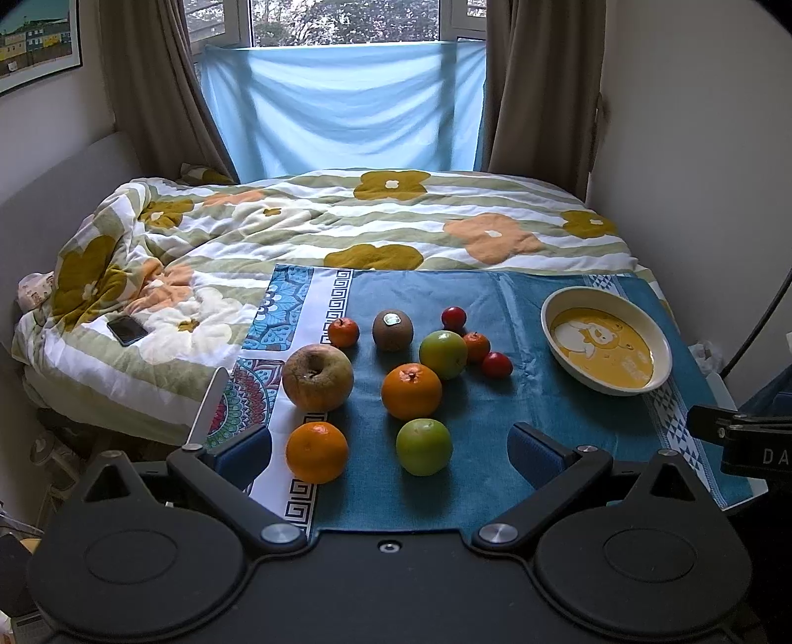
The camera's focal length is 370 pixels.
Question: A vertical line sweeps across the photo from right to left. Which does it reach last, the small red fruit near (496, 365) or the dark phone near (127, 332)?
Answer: The dark phone.

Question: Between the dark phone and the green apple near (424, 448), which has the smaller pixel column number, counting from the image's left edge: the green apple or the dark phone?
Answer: The dark phone.

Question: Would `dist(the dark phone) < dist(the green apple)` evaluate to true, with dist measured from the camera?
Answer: No.

